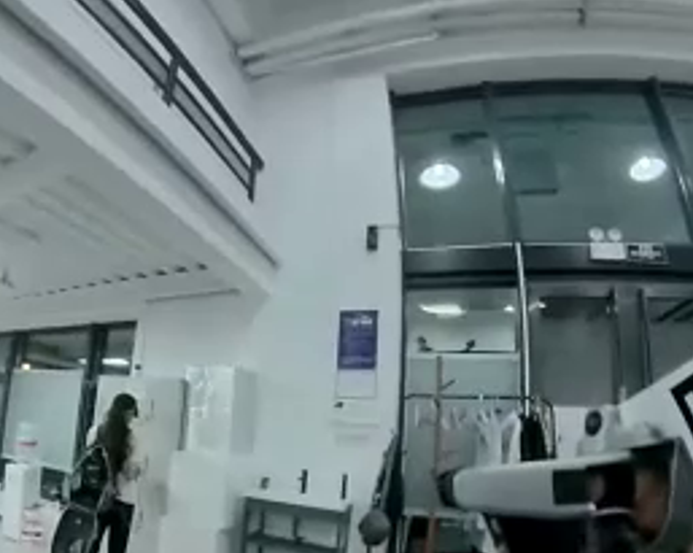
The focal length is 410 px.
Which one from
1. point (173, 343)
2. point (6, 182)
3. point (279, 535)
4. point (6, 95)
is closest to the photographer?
point (6, 95)

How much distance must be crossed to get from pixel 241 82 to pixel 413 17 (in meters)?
1.87

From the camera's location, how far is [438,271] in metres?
3.68

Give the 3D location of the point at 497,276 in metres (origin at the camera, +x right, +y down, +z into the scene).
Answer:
(1.296, -0.027, 3.633)

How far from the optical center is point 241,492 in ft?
8.94

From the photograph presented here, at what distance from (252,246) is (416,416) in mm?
1879

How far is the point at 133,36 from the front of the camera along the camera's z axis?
7.708 ft

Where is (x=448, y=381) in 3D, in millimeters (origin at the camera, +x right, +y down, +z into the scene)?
(857, 826, 3333)

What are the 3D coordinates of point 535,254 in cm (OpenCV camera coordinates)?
(162.2, -22.3, 361.9)

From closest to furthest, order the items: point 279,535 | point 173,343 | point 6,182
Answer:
point 6,182
point 279,535
point 173,343

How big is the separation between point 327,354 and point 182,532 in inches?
72.41

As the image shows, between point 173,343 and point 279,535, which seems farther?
point 173,343

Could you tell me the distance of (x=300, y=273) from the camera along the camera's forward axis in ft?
12.04

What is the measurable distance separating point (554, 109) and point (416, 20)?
64.04 inches

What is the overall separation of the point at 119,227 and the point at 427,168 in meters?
2.94

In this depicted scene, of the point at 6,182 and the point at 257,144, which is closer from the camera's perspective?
the point at 6,182

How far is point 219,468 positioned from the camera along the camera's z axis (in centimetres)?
259.5

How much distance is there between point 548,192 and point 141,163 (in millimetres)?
3498

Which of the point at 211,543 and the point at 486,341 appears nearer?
the point at 211,543

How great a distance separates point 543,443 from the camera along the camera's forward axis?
252.9 centimetres

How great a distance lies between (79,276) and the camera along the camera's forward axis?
12.713ft

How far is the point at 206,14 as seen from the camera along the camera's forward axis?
3.70 m

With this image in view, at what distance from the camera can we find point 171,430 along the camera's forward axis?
2868 mm
